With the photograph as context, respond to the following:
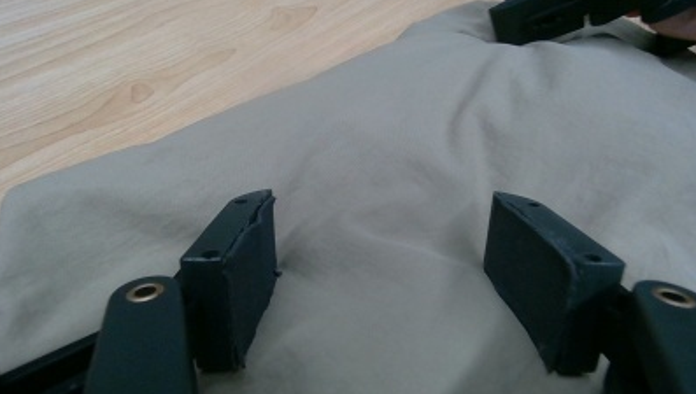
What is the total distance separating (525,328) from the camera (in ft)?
0.294

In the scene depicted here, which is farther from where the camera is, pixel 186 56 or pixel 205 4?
pixel 205 4

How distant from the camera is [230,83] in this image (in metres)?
0.205

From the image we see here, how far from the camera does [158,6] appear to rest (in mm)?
244

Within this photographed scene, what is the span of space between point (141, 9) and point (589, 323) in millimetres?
284

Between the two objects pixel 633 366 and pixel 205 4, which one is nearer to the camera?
pixel 633 366

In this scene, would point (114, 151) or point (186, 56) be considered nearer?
point (114, 151)

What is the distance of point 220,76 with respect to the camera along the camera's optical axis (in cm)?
20.8

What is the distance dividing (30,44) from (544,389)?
29.1 centimetres

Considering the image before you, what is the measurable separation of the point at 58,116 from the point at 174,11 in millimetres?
103

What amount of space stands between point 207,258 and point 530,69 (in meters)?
0.186

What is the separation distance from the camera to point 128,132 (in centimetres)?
18.1

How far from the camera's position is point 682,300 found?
0.064m

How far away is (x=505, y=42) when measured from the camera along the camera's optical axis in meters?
0.199

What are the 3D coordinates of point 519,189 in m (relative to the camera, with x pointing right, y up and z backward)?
(0.072, 0.003, -0.159)

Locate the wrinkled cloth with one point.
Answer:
(393, 137)

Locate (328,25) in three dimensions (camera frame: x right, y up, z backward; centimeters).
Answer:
(-1.2, 10.9, -24.2)

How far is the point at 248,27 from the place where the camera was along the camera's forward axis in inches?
9.30
